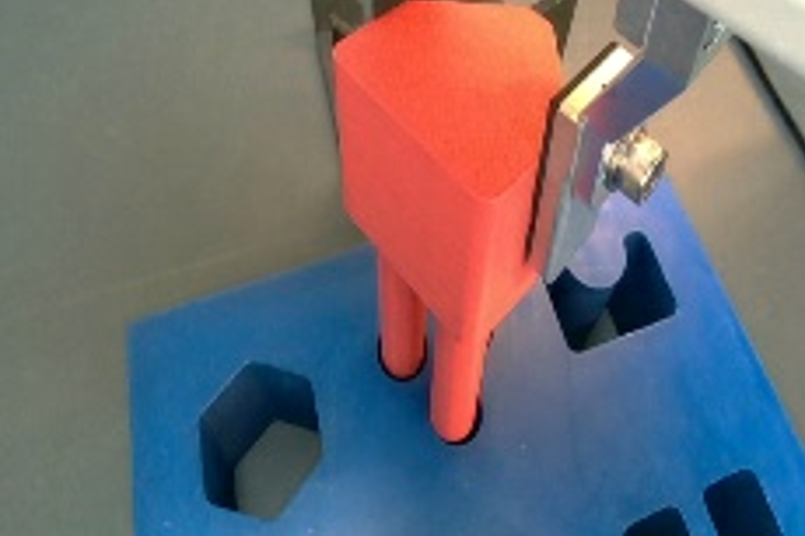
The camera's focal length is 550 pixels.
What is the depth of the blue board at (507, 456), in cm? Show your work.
Real size: about 23.5 cm
Edge pixels: (133, 469), (798, 447)
Size in pixels = sqrt((798 - 133)^2 + (469 - 447)^2) = 665 px
Distance from the camera = focal length * real size / size in pixels = 550 * 23.5 / 665 = 19.4 cm
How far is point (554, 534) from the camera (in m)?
0.183
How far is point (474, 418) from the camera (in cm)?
20.1
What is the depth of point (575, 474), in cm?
19.1
